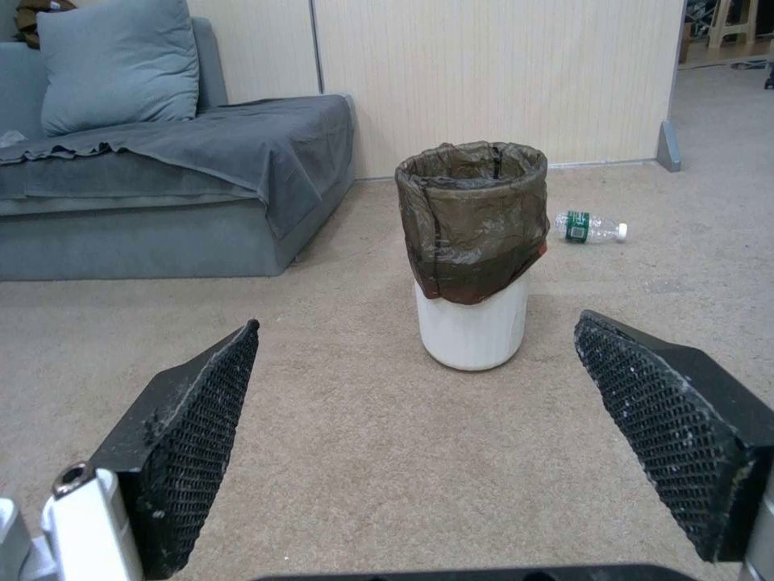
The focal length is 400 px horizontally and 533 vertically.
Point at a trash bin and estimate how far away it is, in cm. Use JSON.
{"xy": [474, 219], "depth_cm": 59.1}
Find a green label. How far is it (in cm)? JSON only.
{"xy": [576, 219], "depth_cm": 103.7}
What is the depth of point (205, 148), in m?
0.979
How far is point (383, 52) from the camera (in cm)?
158.1
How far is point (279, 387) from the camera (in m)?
0.732
